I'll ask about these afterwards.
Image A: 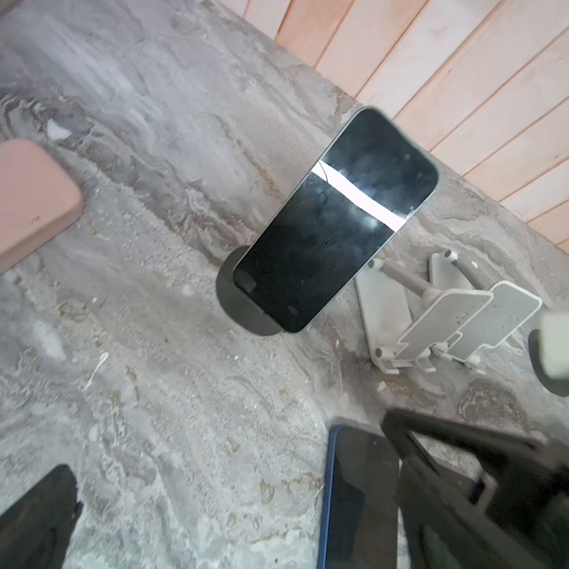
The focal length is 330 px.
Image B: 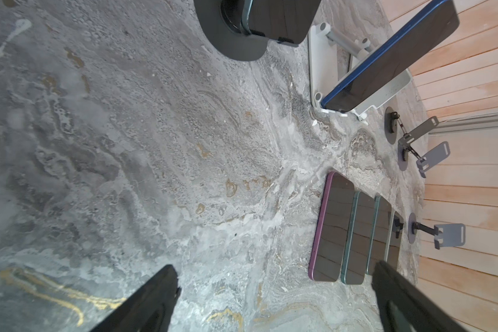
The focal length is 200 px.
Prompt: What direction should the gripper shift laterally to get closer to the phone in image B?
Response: right

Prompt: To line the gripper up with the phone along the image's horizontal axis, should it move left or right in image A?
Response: right

